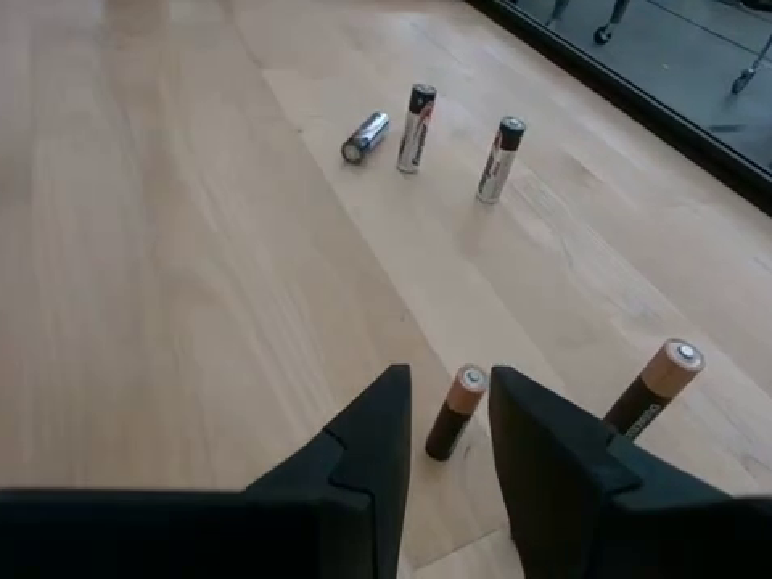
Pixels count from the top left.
### How far in front of the end effector tip, along its axis, is the copper-topped battery at pixel (452, 412)?
A. 0.8 inches
B. 3.4 inches
C. 1.6 inches
C.

### Within 2 inches, is the end effector aimed at the copper-topped battery at pixel (452, 412)?
A. Yes
B. No
A.

